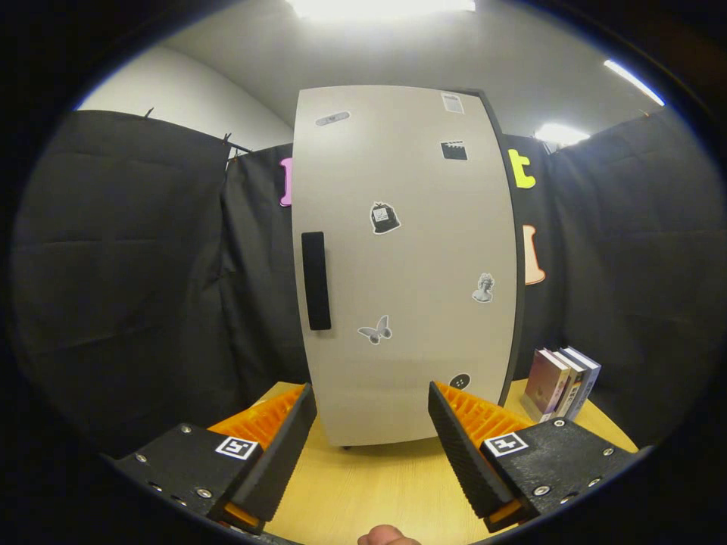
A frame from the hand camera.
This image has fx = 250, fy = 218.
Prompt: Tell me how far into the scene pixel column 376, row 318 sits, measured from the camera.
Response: 321mm

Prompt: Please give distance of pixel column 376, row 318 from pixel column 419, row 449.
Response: 487mm

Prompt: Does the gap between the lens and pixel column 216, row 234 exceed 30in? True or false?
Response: true

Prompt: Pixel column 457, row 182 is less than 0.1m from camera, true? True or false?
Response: false

